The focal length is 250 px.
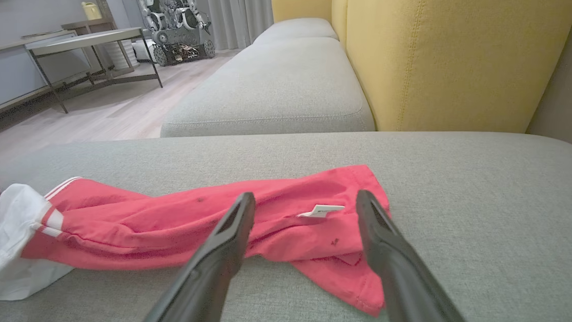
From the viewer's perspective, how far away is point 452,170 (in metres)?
0.304

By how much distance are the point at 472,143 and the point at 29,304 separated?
557 mm

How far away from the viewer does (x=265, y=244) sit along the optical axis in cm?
20.2

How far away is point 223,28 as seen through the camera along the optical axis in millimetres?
3534

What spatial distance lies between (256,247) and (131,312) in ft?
0.374

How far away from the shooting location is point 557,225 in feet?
0.711

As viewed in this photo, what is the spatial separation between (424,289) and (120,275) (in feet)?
0.862

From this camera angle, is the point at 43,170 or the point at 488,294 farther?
the point at 43,170

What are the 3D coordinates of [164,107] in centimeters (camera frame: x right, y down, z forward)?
(-83.2, -36.6, 181.7)

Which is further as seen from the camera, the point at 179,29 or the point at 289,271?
the point at 179,29

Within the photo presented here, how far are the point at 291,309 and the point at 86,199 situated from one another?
0.829 feet

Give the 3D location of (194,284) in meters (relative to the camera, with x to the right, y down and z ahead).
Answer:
(-0.024, 0.033, 0.065)

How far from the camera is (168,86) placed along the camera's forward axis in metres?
2.282

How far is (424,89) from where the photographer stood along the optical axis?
1.617 feet

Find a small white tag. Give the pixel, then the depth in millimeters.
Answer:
(322, 210), 199 millimeters

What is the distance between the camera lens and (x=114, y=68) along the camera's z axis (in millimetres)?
2921

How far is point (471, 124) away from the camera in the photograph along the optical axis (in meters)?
0.506

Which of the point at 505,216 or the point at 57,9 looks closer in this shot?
the point at 505,216

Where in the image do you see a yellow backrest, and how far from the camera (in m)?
(461, 51), 0.440 m

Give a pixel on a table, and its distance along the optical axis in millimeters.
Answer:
[91,38], 1781 millimeters
